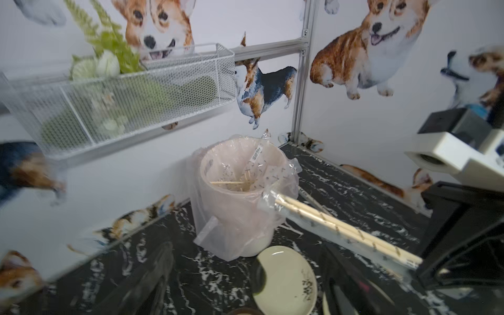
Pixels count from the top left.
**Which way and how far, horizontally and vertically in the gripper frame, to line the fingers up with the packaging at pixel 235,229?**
To center the packaging at pixel 235,229 on the tool axis, the gripper moves 2.2cm to the left and 18.5cm down.

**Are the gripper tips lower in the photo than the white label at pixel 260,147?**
Yes.

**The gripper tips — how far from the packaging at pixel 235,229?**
The fingertips are 25.9cm from the packaging at pixel 235,229.

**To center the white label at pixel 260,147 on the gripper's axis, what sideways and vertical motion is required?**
The alignment correction needed for the white label at pixel 260,147 in the gripper frame is 3.4cm to the right and 9.7cm down.

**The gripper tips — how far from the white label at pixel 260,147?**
The fingertips are 35.6cm from the white label at pixel 260,147.

